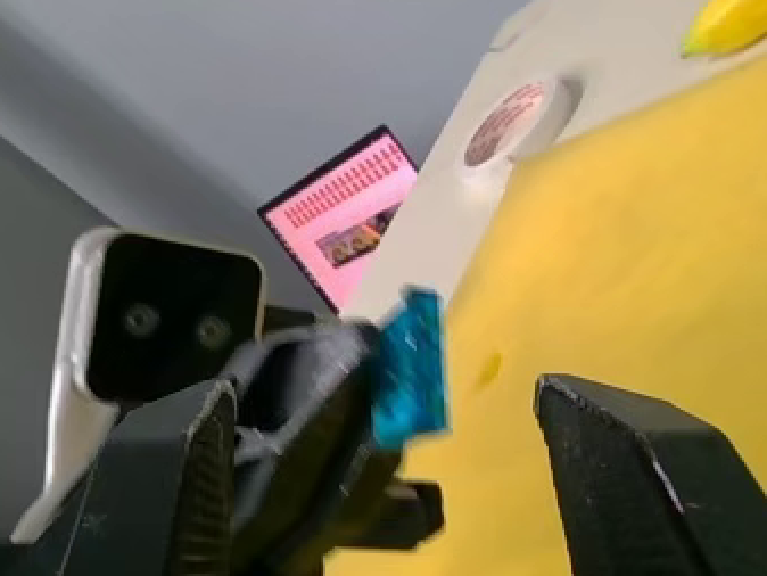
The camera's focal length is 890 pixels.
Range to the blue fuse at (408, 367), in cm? 12 cm
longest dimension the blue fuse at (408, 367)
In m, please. 0.02 m
